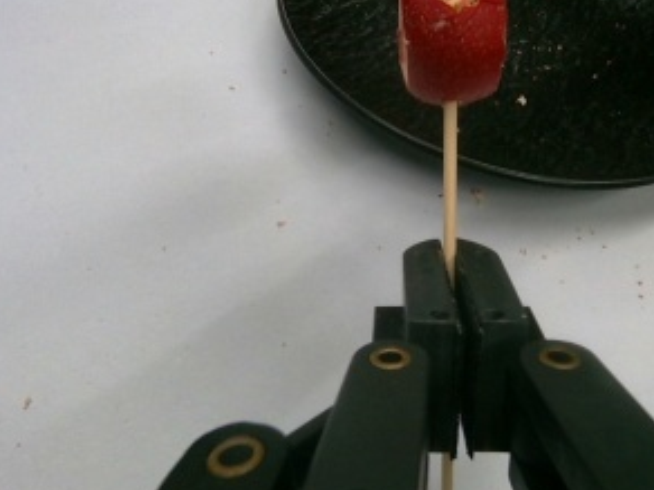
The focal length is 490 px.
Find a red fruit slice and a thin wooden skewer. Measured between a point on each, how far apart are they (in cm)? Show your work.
Red fruit slice: at (453, 14), depth ≈ 8.2 cm
Thin wooden skewer: at (451, 108), depth ≈ 9.2 cm
Gap in the image plane ≈ 1.3 cm
Depth gap = 9.2 - 8.2 = 1.0 cm
Total distance = √(gap in the image plane² + depth gap²) = √(1.3² + 1.0²) = 1.6 cm
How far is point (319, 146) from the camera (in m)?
0.184
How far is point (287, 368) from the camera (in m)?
0.139
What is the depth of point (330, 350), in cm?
14.3
